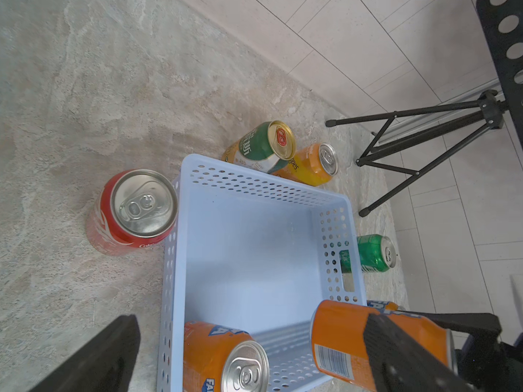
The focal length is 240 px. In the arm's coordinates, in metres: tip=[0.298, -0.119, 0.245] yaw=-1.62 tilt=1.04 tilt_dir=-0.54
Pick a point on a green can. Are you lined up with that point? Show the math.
Green can: at (264, 150)
Spot straight below the gripper: (116, 303)
Error right in the picture: about 0.120 m
Error up in the picture: about 0.171 m
Picture right, in the arm's axes = (cos(yaw), sin(yaw)) = (cos(-1.62), sin(-1.62)) = (-0.049, -0.999)
Picture up, in the arm's axes = (-sin(yaw), cos(yaw)) = (0.999, -0.049)
Move = error right * picture right + error up * picture up = 0.120 * (-0.049, -0.999) + 0.171 * (0.999, -0.049) = (0.165, -0.128) m
New position = tip + move = (0.298, -0.119) + (0.165, -0.128) = (0.463, -0.247) m
Distance to move = sqrt(0.165^2 + (-0.128)^2) = 0.209 m
Lined up (within 0.02 m)? 0.209 >= 0.02, so no
